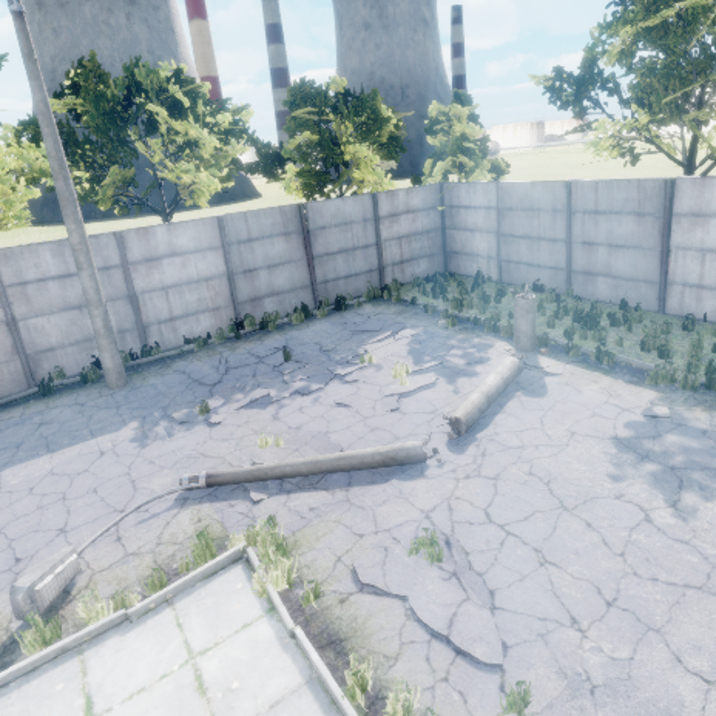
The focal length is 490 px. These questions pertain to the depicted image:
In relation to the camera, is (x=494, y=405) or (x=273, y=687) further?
(x=494, y=405)

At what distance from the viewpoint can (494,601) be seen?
6000mm

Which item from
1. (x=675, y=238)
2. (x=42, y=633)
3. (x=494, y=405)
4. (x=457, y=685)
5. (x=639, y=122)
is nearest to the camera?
(x=457, y=685)

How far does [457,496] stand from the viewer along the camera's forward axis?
771 centimetres

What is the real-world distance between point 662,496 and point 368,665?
4770 mm

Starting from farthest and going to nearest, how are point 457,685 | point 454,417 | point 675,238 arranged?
point 675,238, point 454,417, point 457,685

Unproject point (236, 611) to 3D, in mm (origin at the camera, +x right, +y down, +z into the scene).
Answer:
(-1442, 2995, 6269)

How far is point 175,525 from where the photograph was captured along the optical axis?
307 inches

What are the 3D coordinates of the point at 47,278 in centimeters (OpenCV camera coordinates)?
(-803, -211, 1276)

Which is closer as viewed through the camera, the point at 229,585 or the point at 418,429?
the point at 229,585

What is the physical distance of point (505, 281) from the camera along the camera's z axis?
59.3 ft

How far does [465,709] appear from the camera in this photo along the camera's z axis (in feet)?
16.3

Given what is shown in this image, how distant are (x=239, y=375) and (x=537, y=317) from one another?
8715mm

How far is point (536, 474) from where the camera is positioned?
314 inches

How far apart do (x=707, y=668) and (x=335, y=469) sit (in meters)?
5.19

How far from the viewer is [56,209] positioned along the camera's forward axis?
6768 cm

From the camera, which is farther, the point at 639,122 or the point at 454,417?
the point at 639,122

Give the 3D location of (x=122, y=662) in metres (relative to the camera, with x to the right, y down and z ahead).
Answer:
(-2.58, 3.30, 5.83)

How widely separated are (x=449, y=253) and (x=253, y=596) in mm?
16269

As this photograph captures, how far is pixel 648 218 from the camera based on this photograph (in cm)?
1304

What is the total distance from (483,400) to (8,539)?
8177mm

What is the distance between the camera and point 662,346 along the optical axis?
36.2ft

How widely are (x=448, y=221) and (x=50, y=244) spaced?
13776 mm
